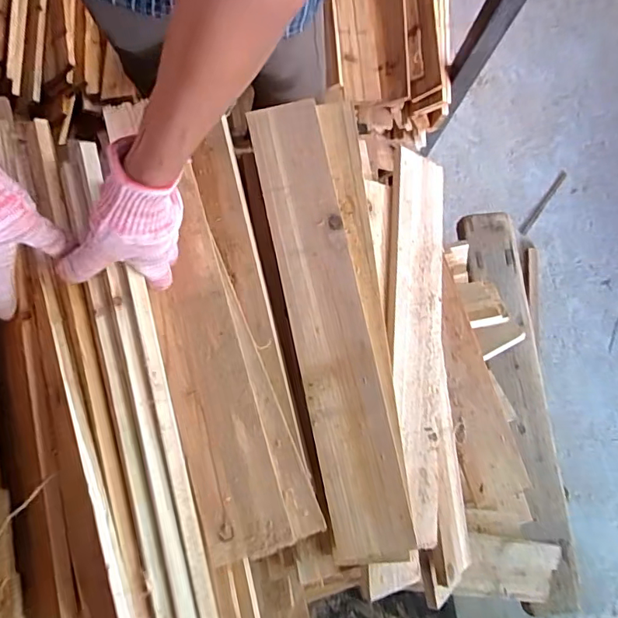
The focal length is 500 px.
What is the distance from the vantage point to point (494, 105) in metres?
1.87

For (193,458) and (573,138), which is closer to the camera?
(193,458)

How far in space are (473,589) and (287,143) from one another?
0.67 metres

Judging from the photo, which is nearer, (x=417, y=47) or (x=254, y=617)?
(x=254, y=617)

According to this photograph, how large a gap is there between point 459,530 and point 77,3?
4.370ft

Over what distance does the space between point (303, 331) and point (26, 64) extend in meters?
1.05

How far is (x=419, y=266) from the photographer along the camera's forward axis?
0.64m

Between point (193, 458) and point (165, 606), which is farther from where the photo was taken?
point (193, 458)

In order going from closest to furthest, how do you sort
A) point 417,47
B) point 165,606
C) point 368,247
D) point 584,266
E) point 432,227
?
point 165,606
point 368,247
point 432,227
point 417,47
point 584,266

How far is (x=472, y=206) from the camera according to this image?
1811 mm

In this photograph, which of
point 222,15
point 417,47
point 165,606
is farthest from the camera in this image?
point 417,47

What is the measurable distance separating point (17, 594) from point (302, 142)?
0.55 meters

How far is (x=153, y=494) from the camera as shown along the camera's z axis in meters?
0.44

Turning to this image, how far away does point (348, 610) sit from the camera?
85.4 centimetres

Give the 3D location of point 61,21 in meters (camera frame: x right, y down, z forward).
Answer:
(-0.576, -0.670, 1.142)

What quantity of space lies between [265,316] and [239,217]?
0.12 meters

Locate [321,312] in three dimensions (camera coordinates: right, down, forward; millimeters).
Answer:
(14, 3, 545)

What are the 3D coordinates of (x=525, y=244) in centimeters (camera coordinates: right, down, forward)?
(76.2, -22.8, 175.2)

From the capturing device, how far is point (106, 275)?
478 mm

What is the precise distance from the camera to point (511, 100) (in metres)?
1.88

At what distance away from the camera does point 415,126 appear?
1.18 metres

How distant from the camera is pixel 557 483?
1.18m

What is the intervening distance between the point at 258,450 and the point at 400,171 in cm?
39.4
